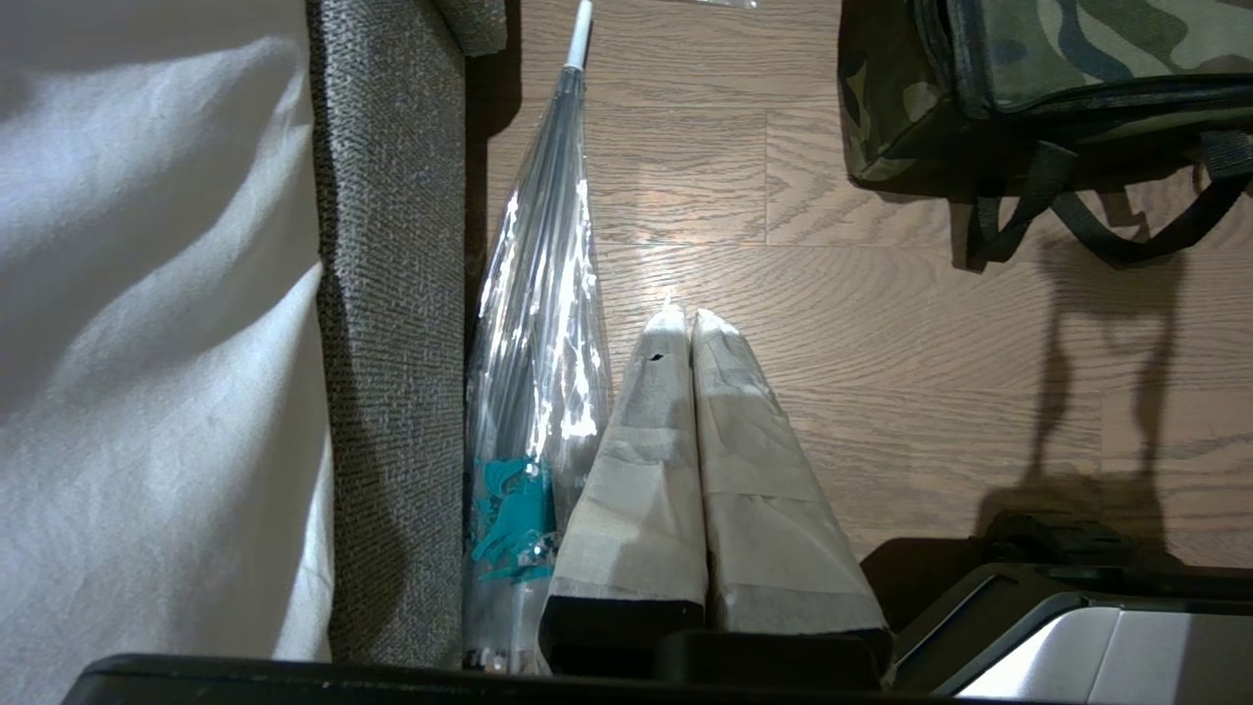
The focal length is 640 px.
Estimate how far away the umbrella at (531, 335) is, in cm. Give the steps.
Real size ≈ 11.1 cm
Edges: (476, 335), (603, 337)
Size in the image = √((603 − 476)² + (337 − 335)²) = 127 px
Depth = focal length × real size / size in the image = 640 × 11.1 / 127 = 55.9 cm
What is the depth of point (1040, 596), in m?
0.343
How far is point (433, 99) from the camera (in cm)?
40.3
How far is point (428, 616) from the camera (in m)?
0.394
